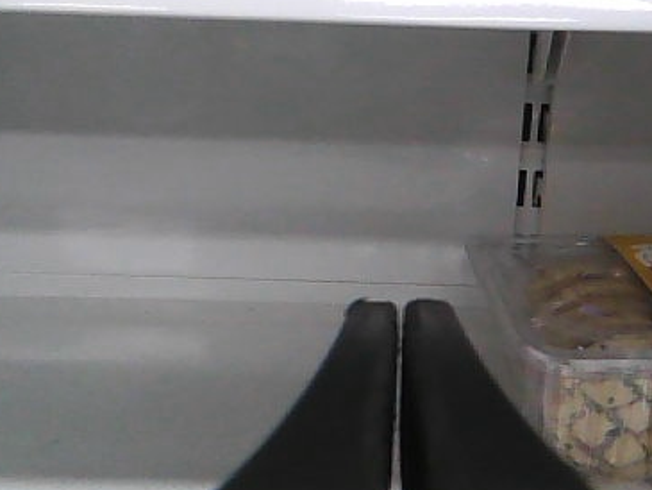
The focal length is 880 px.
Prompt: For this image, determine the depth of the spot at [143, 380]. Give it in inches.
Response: About 22.8 inches

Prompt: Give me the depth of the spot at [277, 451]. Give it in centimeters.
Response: About 8.2 centimeters

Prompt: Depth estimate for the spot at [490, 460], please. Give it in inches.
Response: About 3.1 inches

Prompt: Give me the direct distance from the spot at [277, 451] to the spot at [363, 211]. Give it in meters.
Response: About 0.552 meters

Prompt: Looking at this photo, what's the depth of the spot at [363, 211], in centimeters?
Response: About 63.1 centimeters

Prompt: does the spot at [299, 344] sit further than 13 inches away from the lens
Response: Yes

